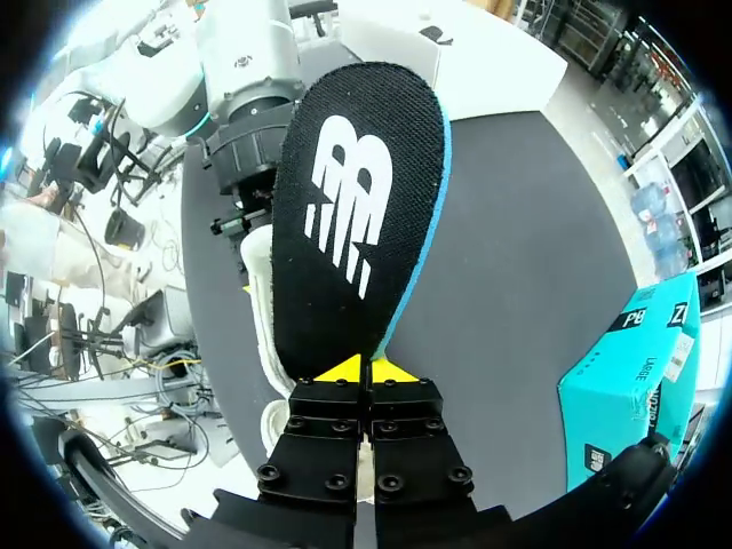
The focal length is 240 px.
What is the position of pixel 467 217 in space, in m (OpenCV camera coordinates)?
(0.120, -0.063, 0.273)

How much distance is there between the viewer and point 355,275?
107 millimetres

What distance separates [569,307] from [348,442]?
328mm

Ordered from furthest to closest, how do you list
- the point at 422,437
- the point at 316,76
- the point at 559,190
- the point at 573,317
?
the point at 316,76, the point at 559,190, the point at 573,317, the point at 422,437

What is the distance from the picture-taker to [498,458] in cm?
20.0

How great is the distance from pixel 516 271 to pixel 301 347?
252 mm

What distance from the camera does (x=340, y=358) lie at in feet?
0.412

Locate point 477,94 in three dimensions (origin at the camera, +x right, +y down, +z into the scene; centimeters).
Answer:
(16.1, -25.8, 26.1)

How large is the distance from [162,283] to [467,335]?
5.225 ft

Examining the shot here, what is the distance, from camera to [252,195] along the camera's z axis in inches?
7.55

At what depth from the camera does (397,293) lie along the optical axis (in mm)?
96

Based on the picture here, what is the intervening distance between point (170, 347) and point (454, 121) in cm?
118.8

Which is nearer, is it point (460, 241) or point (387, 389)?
point (387, 389)

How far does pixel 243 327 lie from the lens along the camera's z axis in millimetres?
252

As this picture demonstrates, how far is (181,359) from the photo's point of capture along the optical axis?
0.750 meters

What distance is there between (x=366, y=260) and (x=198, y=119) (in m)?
0.298

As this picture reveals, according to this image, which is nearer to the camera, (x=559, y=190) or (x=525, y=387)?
(x=525, y=387)

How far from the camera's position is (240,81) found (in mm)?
129

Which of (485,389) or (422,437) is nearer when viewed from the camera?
(422,437)

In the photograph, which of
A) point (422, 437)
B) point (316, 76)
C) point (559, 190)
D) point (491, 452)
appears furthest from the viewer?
point (316, 76)

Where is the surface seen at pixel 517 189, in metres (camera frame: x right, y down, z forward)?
(0.211, -0.113, 0.282)

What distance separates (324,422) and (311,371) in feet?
0.274

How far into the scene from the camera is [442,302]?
251 millimetres
